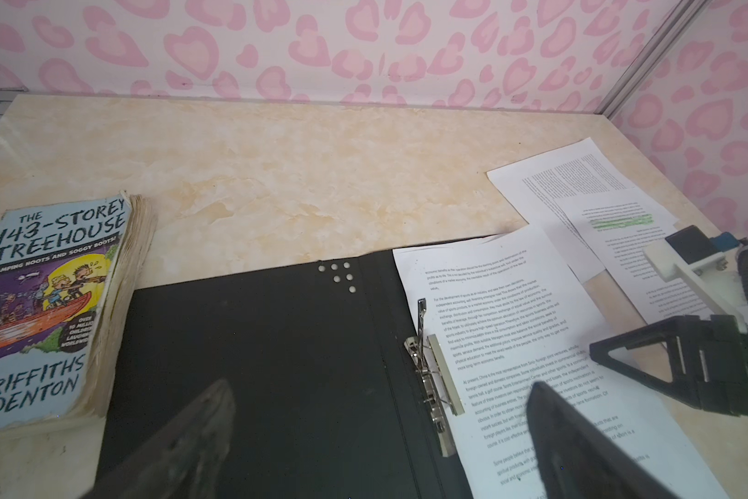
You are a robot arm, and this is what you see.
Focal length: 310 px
If the book @ <37, 311> and the folder @ <307, 334> swapped places, on which side of the book @ <37, 311> would the folder @ <307, 334> then be in the image, right or left? Answer in JSON. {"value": "left"}
If the image were flipped so that up becomes down, which side of the folder @ <307, 334> would the book @ <37, 311> be on, right or left? Answer in JSON. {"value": "left"}
